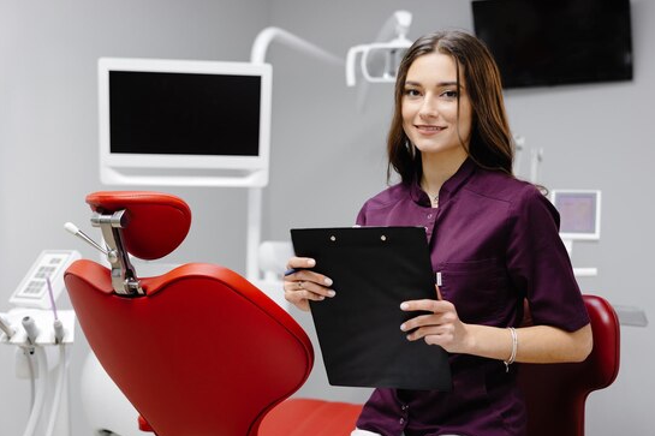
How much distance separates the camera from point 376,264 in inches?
43.5

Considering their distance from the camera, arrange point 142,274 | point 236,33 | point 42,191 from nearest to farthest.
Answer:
point 142,274
point 42,191
point 236,33

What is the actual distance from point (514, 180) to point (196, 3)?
2480 mm

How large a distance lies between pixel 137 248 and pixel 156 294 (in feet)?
0.35

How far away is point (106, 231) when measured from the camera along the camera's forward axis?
1.05 metres

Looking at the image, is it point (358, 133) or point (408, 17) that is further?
point (358, 133)

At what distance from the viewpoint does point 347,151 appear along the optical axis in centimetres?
384

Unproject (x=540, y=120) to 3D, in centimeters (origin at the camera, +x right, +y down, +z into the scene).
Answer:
(108, -49, 341)

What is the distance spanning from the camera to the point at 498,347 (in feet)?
3.97

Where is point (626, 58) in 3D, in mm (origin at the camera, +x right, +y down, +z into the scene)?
(1409, -752, 3160)

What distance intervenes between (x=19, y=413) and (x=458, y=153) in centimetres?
190

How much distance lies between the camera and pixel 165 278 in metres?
1.05

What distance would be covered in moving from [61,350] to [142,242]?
812 millimetres

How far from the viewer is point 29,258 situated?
2.51 meters

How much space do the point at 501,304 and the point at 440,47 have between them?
0.53 metres

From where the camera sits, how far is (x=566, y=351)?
126cm

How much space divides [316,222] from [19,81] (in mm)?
1885

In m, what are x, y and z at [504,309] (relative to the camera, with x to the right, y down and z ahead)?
(0.35, 0.18, 1.33)

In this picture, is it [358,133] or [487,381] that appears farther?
[358,133]

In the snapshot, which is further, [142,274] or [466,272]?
[142,274]

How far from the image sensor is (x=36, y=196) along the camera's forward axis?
99.7 inches

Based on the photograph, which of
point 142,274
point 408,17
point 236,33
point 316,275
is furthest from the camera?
point 236,33

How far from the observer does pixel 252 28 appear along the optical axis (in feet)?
12.7
